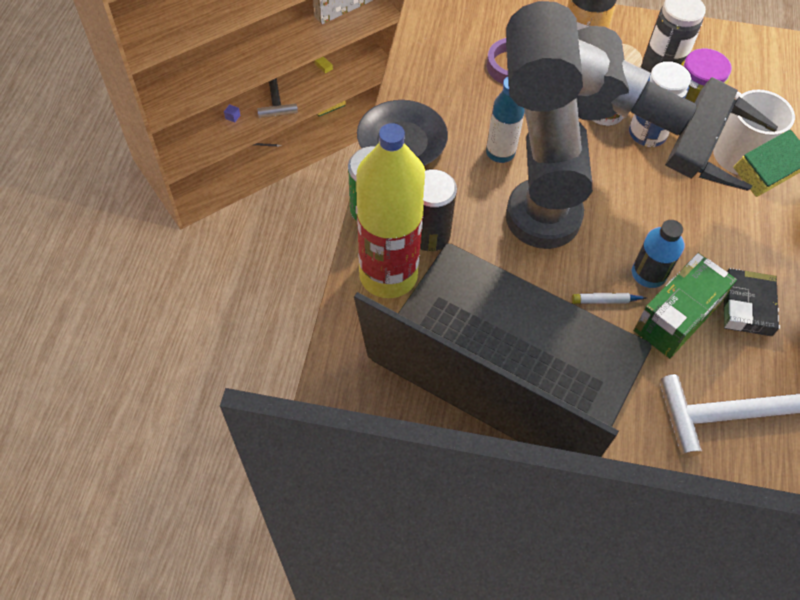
1. narrower than 0.51 ft, the box at <752, 303>?
Yes.
2. depth from camera for the sponge at <770, 163>
In feet, please. Answer in a sentence.
It's 4 ft away.
3. Estimate how far the jar at <673, 33> lies from the sponge at <770, 163> in the physical scene. In feet, please. Answer in a sentence.
It comes to 1 ft.
